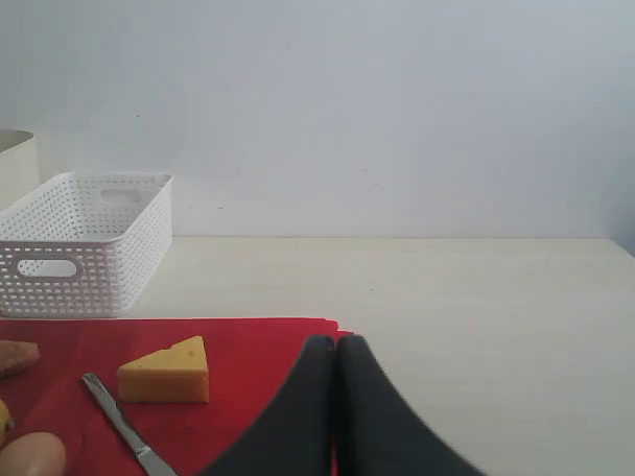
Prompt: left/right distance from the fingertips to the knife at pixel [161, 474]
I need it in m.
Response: 0.111 m to the left

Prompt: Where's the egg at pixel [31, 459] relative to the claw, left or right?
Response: left

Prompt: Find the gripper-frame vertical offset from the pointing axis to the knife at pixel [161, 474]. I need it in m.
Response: 0.202 m down

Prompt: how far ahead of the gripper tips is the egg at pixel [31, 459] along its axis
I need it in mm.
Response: roughly 149 mm

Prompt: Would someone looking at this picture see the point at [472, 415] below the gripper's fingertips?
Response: yes

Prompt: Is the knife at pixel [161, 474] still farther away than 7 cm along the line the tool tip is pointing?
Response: yes

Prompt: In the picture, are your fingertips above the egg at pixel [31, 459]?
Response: yes

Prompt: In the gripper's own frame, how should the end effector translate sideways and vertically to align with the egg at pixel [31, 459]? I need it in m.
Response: 0.181 m to the left; 0.171 m down

